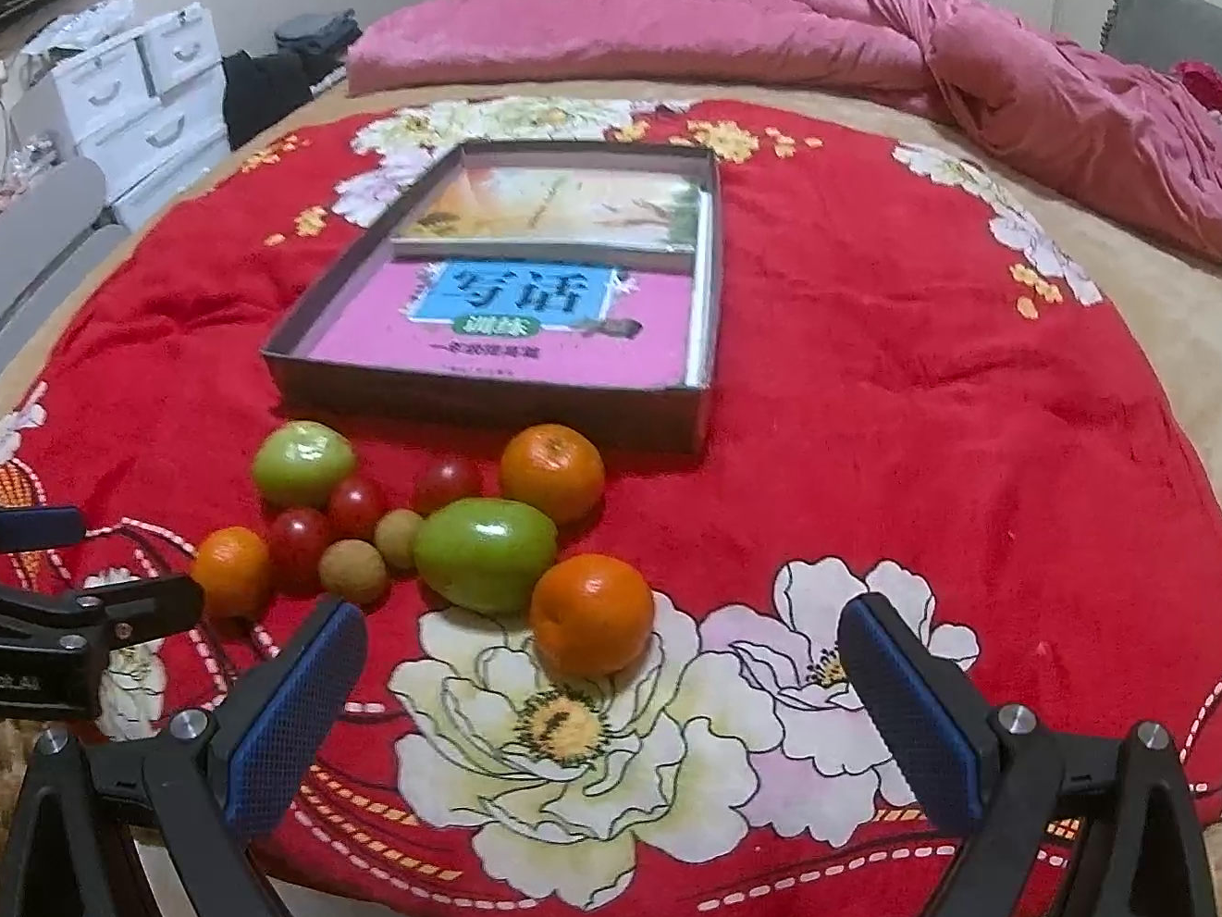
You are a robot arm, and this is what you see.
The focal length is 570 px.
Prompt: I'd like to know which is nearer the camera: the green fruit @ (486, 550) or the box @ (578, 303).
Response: Pretty sure it's the green fruit.

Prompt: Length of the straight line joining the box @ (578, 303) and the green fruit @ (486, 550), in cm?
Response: They're about 17.3 centimeters apart.

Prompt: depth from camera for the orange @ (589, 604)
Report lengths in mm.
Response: Its depth is about 174 millimeters.

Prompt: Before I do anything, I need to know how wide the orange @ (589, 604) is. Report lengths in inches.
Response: I'd estimate 1.6 inches.

